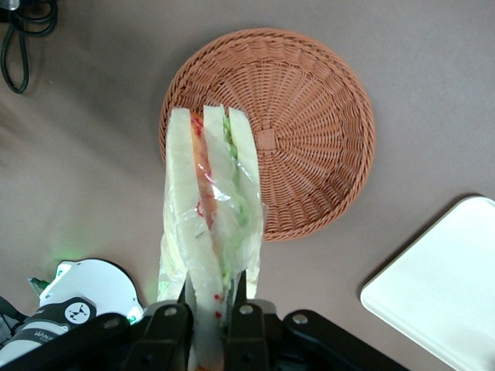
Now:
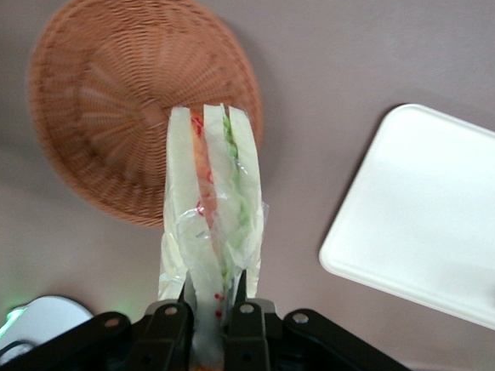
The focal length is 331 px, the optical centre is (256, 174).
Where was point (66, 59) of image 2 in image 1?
[209, 73]
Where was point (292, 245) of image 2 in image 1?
[339, 277]
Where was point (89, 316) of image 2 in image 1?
[133, 286]
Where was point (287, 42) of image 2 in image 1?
[404, 116]
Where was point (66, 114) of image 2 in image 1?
hidden
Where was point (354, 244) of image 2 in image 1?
[392, 290]
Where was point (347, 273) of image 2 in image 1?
[377, 311]
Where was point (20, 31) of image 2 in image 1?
[168, 30]
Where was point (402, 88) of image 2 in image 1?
[483, 181]
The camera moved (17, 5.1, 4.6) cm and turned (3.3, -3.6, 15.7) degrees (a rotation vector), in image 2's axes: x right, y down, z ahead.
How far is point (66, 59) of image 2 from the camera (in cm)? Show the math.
Same point in image 1: (209, 73)
Lens distortion: small
With the camera's turn undone = (209, 73) rotated by (-3.3, 3.6, -15.7) degrees = (208, 107)
Disparity in x = 208 - 66 = 142 px
Pixels from centre = 208 - 256 = -48 px
Depth = (focal length × move right - pixels from centre × move ahead) / disparity = (331 × 17 - (-48) × 4.6) / 142 = (5627 - (-220.8)) / 142 = 5847.8 / 142 = 41.2 cm
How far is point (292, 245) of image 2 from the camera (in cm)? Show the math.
Same point in image 1: (339, 277)
Lens distortion: small
With the camera's turn undone = (339, 277) rotated by (-3.3, 3.6, -15.7) degrees = (392, 270)
Disparity in x = 392 - 292 = 100 px
Pixels from centre = 392 - 256 = 136 px
Depth = (focal length × move right - pixels from centre × move ahead) / disparity = (331 × 17 - 136 × 4.6) / 100 = (5627 - 625.6) / 100 = 5001.4 / 100 = 50.0 cm
